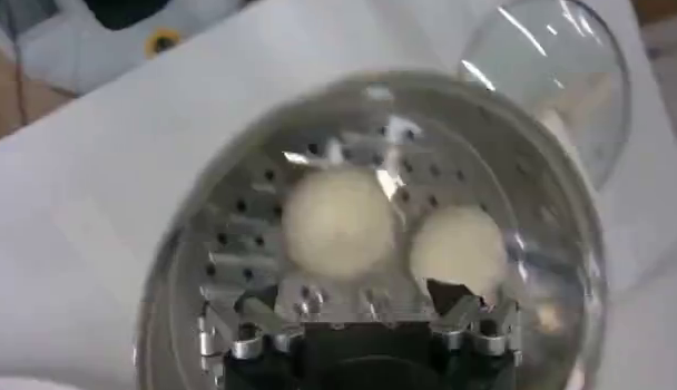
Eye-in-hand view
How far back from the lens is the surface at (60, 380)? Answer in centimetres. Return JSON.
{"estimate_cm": 34.2}
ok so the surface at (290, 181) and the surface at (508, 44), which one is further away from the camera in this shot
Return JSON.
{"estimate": "surface at (508, 44)"}
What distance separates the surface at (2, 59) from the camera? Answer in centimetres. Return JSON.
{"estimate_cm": 80.3}
